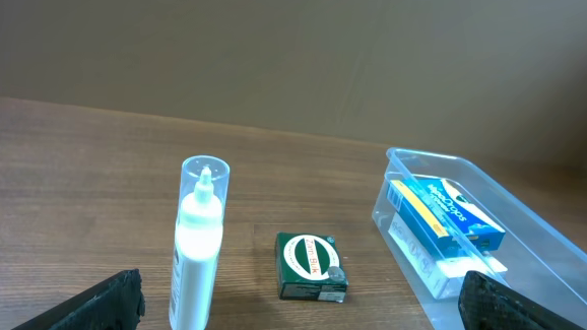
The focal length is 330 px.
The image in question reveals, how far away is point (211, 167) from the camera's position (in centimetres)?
21.5

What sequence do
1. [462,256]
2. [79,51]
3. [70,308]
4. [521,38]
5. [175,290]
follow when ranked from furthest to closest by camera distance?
[521,38] > [79,51] > [462,256] > [175,290] > [70,308]

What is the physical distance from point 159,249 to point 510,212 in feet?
1.246

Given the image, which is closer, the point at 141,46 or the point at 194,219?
the point at 194,219

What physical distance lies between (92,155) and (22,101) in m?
0.193

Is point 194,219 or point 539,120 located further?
point 539,120

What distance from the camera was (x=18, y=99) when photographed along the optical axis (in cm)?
51.8

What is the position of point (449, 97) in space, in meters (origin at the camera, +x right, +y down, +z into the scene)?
(0.318, -0.136, 0.662)

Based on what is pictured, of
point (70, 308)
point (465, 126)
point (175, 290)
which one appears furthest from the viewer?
point (465, 126)

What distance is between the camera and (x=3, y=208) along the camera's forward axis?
0.325 meters

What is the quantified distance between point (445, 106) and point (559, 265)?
16.79 inches

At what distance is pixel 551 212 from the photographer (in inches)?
23.01

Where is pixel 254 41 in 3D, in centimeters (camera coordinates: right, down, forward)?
(-6.3, -20.0, 53.7)

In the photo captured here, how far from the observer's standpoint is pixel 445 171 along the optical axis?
1.436 feet

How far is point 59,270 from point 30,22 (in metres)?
0.386

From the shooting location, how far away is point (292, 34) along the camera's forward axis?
0.542 metres

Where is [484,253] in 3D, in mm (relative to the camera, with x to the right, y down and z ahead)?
(206, 95, 345)

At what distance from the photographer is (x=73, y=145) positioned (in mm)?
442

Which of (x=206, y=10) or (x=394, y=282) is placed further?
(x=206, y=10)

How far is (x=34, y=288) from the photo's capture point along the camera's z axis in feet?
0.854

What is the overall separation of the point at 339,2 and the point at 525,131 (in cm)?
54.7

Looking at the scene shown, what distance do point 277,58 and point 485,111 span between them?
467 mm

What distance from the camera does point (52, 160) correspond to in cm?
40.5
